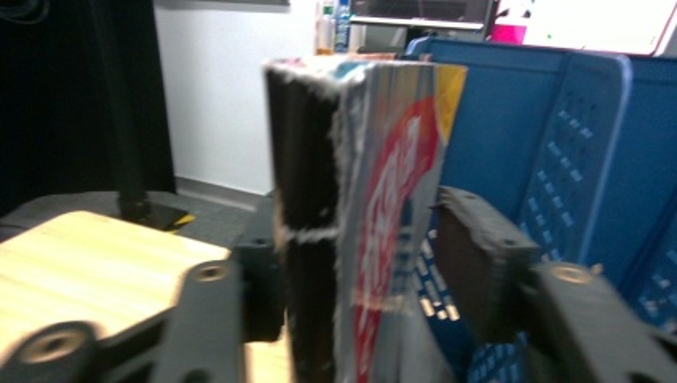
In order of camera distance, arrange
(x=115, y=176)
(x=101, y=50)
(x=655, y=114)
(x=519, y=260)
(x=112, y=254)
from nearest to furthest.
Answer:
(x=519, y=260)
(x=655, y=114)
(x=112, y=254)
(x=101, y=50)
(x=115, y=176)

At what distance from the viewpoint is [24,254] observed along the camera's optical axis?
1.381 feet

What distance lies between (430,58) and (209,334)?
195 mm

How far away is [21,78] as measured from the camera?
3.904ft

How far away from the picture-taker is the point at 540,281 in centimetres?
6.6

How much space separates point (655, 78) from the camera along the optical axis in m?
0.190

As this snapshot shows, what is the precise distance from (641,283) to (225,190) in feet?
5.544

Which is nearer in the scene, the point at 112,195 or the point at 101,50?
the point at 101,50

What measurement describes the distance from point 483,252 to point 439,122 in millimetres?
151

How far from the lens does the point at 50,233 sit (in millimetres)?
461

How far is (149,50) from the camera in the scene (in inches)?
49.02

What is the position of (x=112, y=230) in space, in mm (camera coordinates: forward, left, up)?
(477, 311, -54)

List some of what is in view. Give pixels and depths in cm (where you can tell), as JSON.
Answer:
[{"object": "rack", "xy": [558, 144], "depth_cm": 18.5}, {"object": "book", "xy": [376, 198]}]

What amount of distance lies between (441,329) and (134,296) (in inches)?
12.52

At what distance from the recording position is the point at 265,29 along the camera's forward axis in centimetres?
133.5

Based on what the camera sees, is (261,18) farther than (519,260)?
Yes

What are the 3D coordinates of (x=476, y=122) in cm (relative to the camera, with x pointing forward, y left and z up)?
(22.4, -9.0, 4.5)

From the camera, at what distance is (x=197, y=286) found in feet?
0.206
